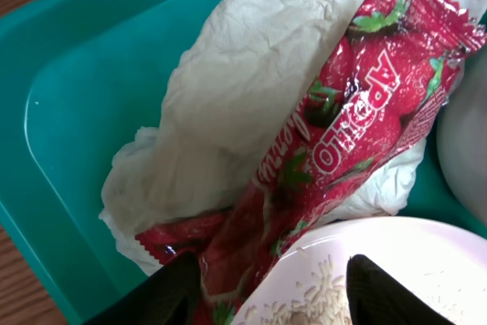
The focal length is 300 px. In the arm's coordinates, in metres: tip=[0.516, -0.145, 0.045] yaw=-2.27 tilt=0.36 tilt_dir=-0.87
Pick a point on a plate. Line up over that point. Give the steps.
Plate: at (463, 276)
Spot straight below the gripper: (272, 266)
Offset right in the image ≈ 0.093 m
Offset up in the image ≈ -0.024 m
Image right, in the arm's axes = (cos(yaw), sin(yaw)) = (cos(-2.27), sin(-2.27)) = (-0.644, -0.765)
Image up, in the arm's axes = (-sin(yaw), cos(yaw)) = (0.765, -0.644)
Move = offset right × image right + offset up × image up = 0.093 × (-0.644, -0.765) + (-0.024) × (0.765, -0.644) = (-0.078, -0.056) m
Target = tip + move = (0.516, -0.145) + (-0.078, -0.056) = (0.438, -0.201) m
Length of the move = √((-0.078)² + (-0.056)²) = 0.096 m
Lined up already (within 0.02 m)? 0.096 ≥ 0.02, so no
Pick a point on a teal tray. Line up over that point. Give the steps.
Teal tray: at (79, 53)
Spot straight below the gripper: (272, 266)
Offset right in the image ≈ -0.080 m
Offset up in the image ≈ 0.076 m
Image right, in the arm's axes = (cos(yaw), sin(yaw)) = (cos(-2.27), sin(-2.27)) = (-0.644, -0.765)
Image up, in the arm's axes = (-sin(yaw), cos(yaw)) = (0.765, -0.644)
Move = offset right × image right + offset up × image up = -0.080 × (-0.644, -0.765) + 0.076 × (0.765, -0.644) = (0.110, 0.012) m
Target = tip + move = (0.516, -0.145) + (0.110, 0.012) = (0.626, -0.133) m
Length of the move = √(0.110² + 0.012²) = 0.111 m
Lined up already (within 0.02 m)? 0.111 ≥ 0.02, so no
